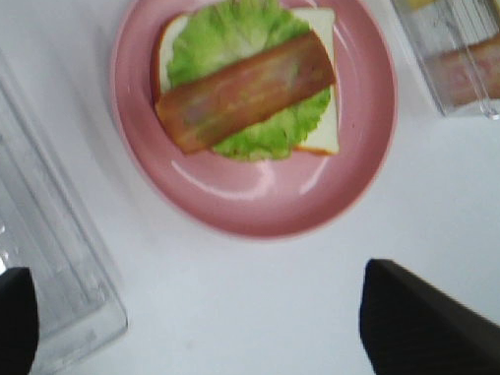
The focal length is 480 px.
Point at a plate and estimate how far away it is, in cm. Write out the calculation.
Position in the image: (288, 196)
Opposite edges: (111, 95), (395, 95)
Size in the image = 395 - 111 = 284 px
Real size ≈ 20.4 cm
Distance from the camera = focal length × real size / size in the image = 480 × 20.4 / 284 = 34.5 cm
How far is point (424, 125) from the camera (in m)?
0.404
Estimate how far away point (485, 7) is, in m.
0.422
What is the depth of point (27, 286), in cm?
11.2
